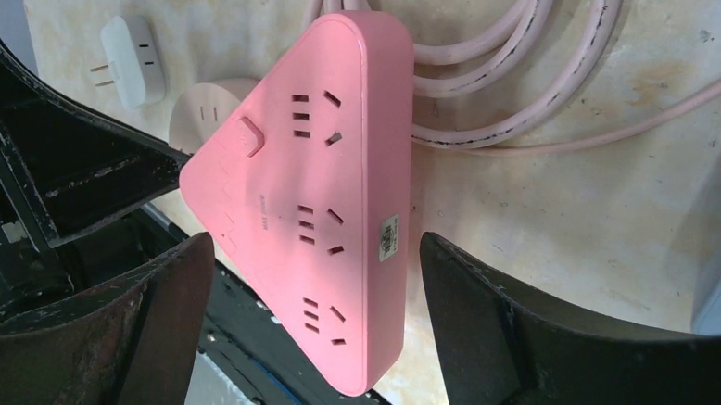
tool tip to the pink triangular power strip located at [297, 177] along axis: 2 centimetres
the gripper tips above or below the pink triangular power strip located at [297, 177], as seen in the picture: below
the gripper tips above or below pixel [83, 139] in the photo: below
